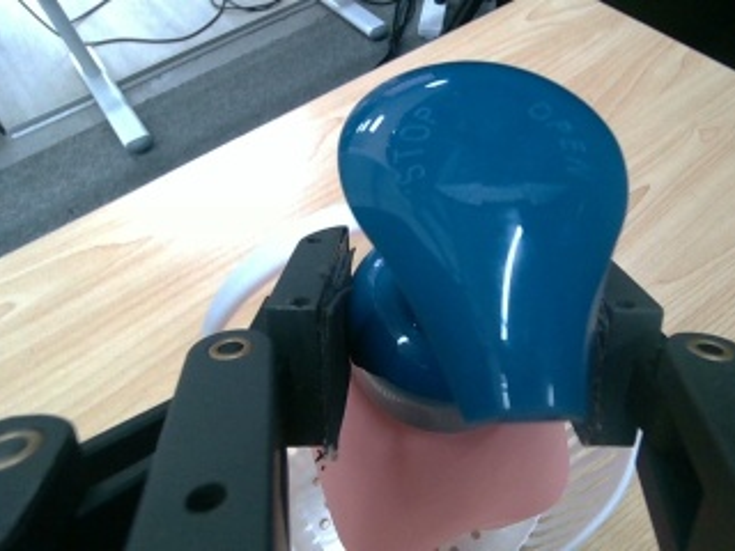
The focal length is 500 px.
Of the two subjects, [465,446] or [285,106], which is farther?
[285,106]

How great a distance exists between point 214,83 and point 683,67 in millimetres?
1352

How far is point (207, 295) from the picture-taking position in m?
0.30

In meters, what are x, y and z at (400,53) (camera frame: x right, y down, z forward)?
(0.102, -0.659, 1.476)

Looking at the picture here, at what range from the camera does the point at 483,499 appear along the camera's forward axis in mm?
93

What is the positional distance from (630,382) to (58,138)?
63.82 inches

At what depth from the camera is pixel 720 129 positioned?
1.076 ft

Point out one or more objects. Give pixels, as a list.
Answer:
- glossy blue knob (488,207)

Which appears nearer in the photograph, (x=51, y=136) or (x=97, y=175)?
(x=97, y=175)

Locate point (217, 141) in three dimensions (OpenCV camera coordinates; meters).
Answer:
(-0.389, -0.352, 1.341)

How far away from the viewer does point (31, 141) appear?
1.40m

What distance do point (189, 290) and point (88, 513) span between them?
0.813ft

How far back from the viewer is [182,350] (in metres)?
0.28

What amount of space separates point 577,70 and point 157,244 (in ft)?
1.09

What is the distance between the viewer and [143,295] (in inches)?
11.94

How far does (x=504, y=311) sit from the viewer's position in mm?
67

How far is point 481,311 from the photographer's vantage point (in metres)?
0.07

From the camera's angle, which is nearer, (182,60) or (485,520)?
(485,520)
